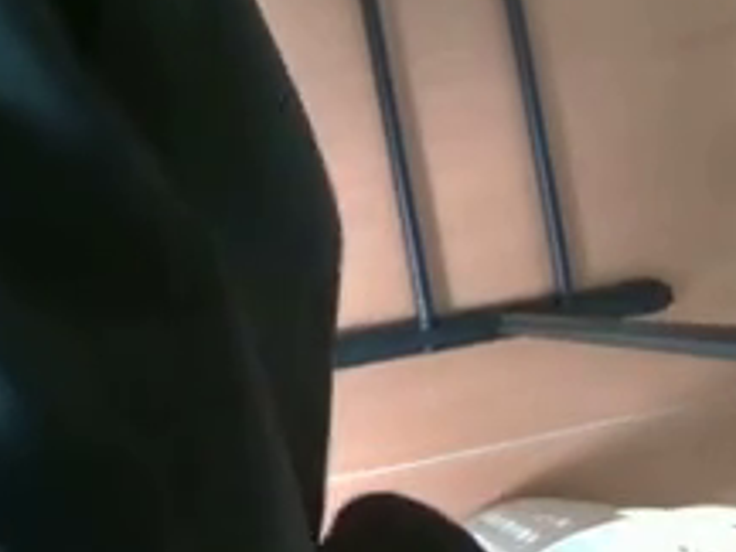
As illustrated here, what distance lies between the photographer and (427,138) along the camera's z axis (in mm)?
1265

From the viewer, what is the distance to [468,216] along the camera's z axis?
1272 millimetres

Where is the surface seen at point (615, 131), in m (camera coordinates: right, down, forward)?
(0.289, -0.170, 1.299)

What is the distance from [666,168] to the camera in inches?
51.46

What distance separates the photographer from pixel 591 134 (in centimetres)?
129.4

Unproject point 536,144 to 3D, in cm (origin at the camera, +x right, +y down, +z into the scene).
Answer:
(19.5, -15.3, 128.4)

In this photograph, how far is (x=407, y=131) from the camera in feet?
4.132

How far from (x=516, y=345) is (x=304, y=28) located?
1.438 ft

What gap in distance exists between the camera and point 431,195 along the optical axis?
126.4 cm

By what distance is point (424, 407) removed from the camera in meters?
1.261

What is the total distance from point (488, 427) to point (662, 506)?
9.07 inches

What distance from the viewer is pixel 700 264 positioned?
4.303ft

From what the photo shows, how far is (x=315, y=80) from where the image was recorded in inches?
48.70

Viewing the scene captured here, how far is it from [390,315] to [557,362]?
205 millimetres

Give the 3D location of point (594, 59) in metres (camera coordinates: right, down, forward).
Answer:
(0.264, -0.254, 1.296)
